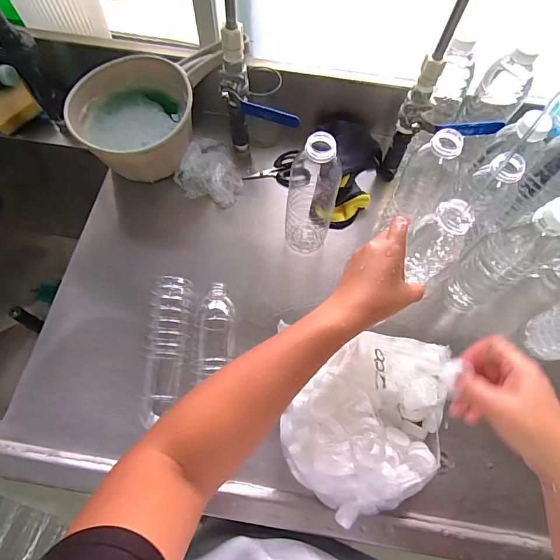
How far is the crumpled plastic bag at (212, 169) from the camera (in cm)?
63.1
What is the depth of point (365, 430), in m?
0.418
